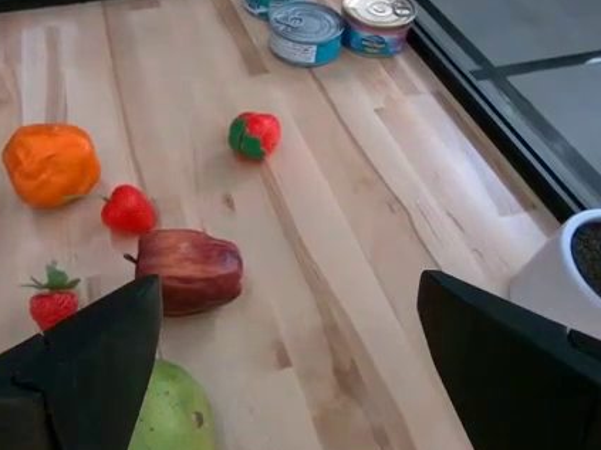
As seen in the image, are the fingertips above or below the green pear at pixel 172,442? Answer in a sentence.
In the image, the fingertips are above the green pear at pixel 172,442.
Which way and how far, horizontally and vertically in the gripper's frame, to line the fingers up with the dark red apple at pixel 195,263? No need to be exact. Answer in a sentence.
Aligning the claw with the dark red apple at pixel 195,263 in the gripper frame takes 2 in left and 3 in down.
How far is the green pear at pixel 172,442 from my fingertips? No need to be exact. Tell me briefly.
Around 6 in, I'd say.
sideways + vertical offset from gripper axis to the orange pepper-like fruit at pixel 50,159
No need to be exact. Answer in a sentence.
The gripper should go 7 in left and 1 in down.
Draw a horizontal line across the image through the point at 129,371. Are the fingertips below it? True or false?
False.
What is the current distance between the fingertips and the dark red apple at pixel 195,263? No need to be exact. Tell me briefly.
8 in.
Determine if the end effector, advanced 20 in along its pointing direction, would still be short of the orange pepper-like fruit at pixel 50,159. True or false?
False
